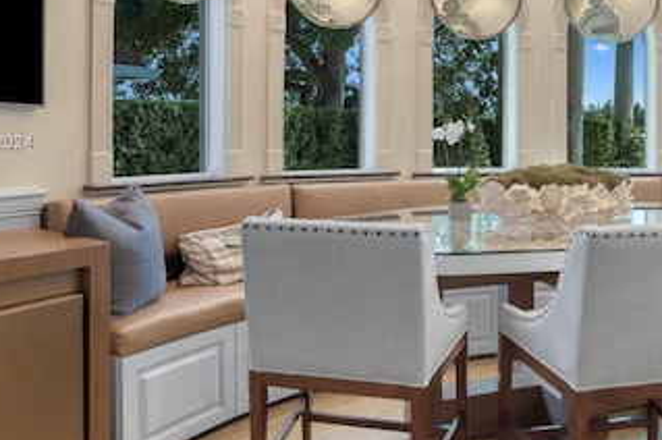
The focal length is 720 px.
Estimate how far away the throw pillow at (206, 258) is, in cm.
324.8
